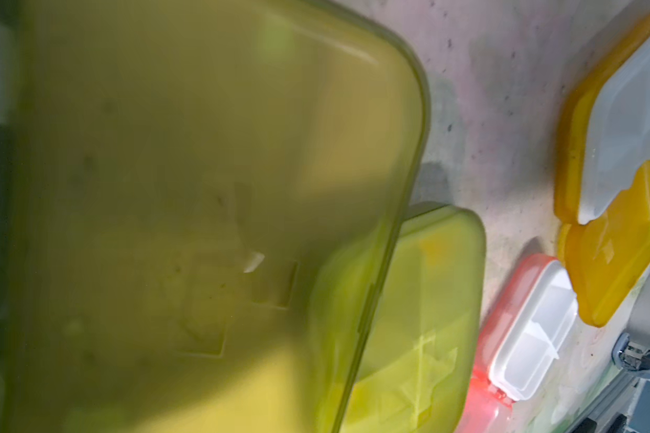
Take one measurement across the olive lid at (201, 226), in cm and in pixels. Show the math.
Physical size: about 8.5 cm
Edge pixels: (11, 215), (397, 238)
Apparent size = sqrt((397 - 11)^2 + (238 - 215)^2) = 387 px
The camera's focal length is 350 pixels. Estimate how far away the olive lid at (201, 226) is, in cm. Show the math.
Depth = focal length * physical size / apparent size = 350 * 8.5 / 387 = 7.7 cm
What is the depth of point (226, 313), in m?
0.085
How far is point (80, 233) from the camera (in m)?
0.068
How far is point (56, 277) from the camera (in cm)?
6.8
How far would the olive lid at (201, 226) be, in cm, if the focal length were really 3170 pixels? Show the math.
Depth = focal length * physical size / apparent size = 3170 * 8.5 / 387 = 69.6 cm
